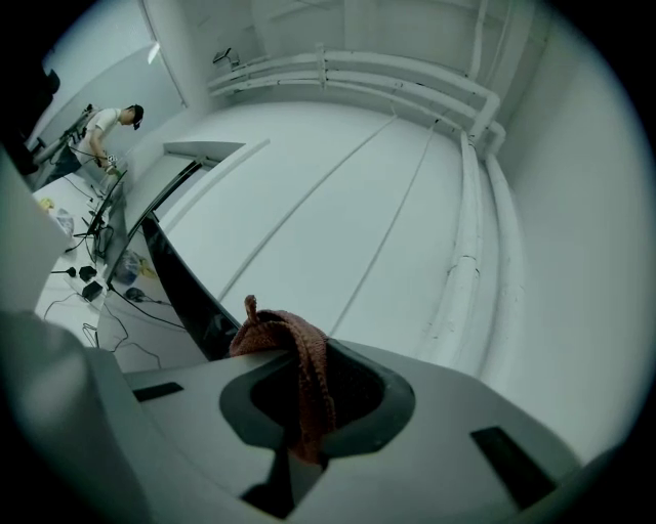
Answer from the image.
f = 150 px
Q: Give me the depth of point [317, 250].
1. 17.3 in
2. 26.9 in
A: 1
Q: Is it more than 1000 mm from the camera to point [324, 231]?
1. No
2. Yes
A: 1
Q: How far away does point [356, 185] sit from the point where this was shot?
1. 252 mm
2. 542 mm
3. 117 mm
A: 2
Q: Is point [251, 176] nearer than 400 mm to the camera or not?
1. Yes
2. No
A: 2
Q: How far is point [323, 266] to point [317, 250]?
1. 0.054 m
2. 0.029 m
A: 1
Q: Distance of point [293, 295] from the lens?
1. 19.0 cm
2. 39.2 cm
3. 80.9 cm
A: 2
